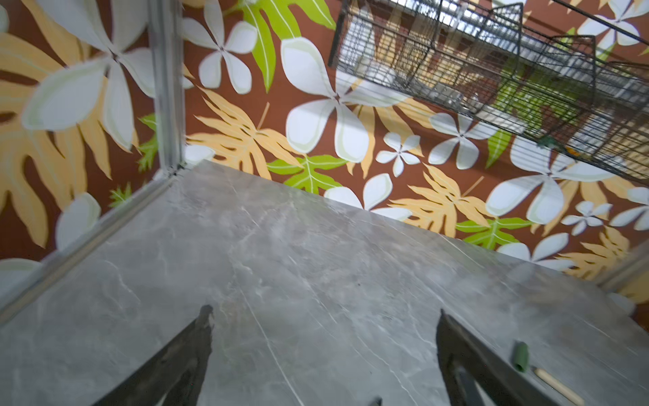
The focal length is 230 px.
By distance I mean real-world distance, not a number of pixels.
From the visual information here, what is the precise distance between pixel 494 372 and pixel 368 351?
282mm

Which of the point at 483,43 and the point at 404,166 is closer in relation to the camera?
the point at 483,43

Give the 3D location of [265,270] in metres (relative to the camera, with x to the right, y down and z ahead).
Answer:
(-0.089, 0.102, 0.355)

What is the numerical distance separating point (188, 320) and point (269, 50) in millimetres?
426

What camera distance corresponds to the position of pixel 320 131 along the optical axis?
0.492 meters

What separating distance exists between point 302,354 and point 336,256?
0.174 m

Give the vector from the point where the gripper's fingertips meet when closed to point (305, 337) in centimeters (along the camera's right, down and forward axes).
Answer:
(-2.2, 11.5, 20.1)

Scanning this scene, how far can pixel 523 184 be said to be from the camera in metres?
0.526

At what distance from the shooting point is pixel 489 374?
0.066m

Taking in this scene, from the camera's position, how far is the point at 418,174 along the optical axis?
530mm

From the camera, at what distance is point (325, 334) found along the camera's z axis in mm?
307

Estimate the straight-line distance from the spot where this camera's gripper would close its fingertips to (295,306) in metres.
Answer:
0.251

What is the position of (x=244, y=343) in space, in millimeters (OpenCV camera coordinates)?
(-93, 158, 270)

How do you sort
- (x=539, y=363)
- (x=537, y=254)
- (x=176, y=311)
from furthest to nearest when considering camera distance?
1. (x=537, y=254)
2. (x=539, y=363)
3. (x=176, y=311)

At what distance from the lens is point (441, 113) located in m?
0.461

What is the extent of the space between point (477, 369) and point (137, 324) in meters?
0.324

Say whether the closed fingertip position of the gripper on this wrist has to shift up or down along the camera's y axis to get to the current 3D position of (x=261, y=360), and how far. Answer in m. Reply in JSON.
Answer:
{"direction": "down", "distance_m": 0.121}

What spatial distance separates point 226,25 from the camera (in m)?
0.405

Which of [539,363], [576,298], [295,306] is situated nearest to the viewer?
[295,306]

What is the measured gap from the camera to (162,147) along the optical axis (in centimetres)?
49.2

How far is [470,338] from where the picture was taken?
78mm

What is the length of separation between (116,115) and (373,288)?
500 millimetres

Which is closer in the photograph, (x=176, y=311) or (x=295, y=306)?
(x=176, y=311)

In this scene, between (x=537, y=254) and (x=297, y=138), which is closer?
(x=297, y=138)

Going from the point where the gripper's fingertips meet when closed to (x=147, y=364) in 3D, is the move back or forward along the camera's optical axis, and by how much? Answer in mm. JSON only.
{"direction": "back", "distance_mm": 26}

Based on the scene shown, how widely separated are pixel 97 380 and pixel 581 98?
77.8cm

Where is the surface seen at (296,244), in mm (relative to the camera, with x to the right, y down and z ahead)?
(-48, 75, 418)
